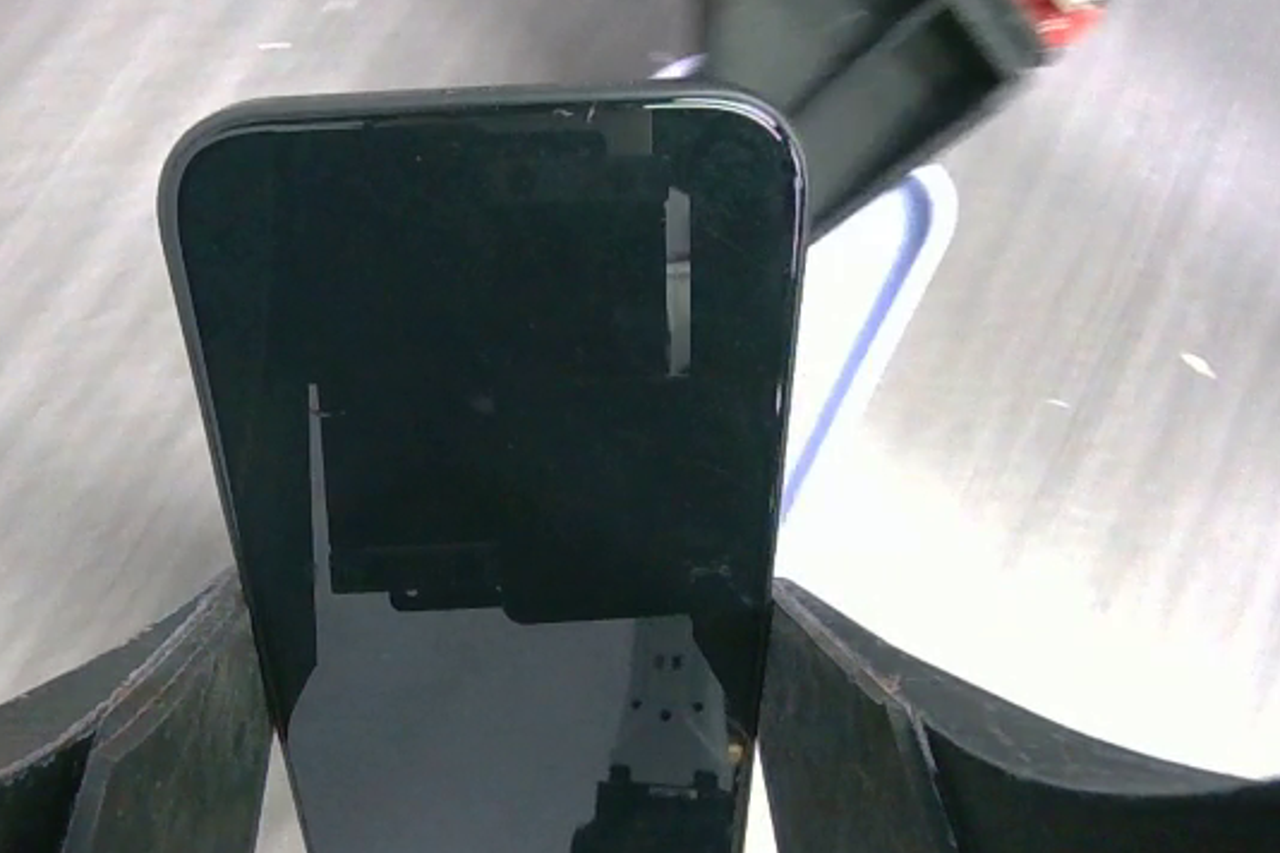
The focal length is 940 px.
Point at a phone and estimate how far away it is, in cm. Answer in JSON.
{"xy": [492, 319], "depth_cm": 10.5}
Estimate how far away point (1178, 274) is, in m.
0.30
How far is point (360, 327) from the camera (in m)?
0.10
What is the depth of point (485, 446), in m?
0.11
